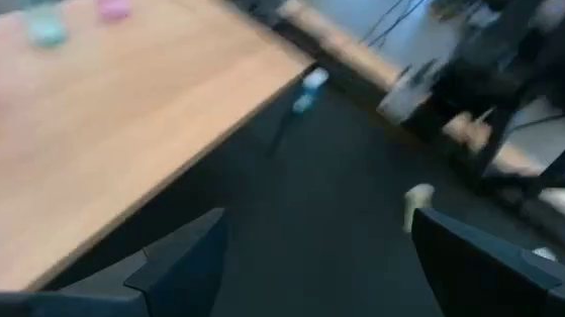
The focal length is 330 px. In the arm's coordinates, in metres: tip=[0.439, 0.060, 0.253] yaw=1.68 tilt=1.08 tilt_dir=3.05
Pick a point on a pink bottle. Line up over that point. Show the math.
Pink bottle: at (115, 7)
Spot straight below the gripper: (245, 311)
Error right in the image ≈ -0.148 m
Error up in the image ≈ 0.252 m
Image right, in the arm's axes = (cos(yaw), sin(yaw)) = (cos(1.68), sin(1.68)) = (-0.109, 0.994)
Image up, in the arm's axes = (-sin(yaw), cos(yaw)) = (-0.994, -0.109)
Move = error right · image right + error up · image up = -0.148 · (-0.109, 0.994) + 0.252 · (-0.994, -0.109) = (-0.234, -0.175) m
Goal = tip + move = (0.439, 0.060) + (-0.234, -0.175) = (0.205, -0.115) m
Length of the move = √((-0.234)² + (-0.175)²) = 0.292 m
Lined up before moving (within 0.02 m)? 0.292 ≥ 0.02, so no
